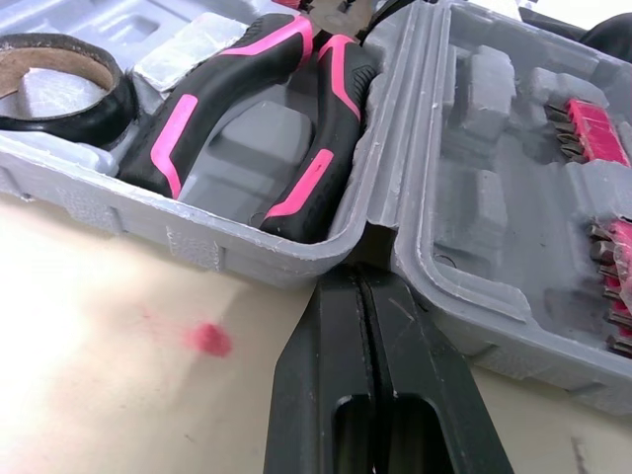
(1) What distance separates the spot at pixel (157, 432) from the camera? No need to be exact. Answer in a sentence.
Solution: The estimated depth of the spot at pixel (157, 432) from the camera is 7cm.
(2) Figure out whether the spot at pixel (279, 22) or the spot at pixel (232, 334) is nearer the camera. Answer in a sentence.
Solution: The nearer to the camera, of the spot at pixel (232, 334) and the spot at pixel (279, 22), is the spot at pixel (232, 334).
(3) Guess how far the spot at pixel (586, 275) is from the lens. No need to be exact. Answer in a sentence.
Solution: Seen from the camera, the spot at pixel (586, 275) lies at a depth of 11cm.
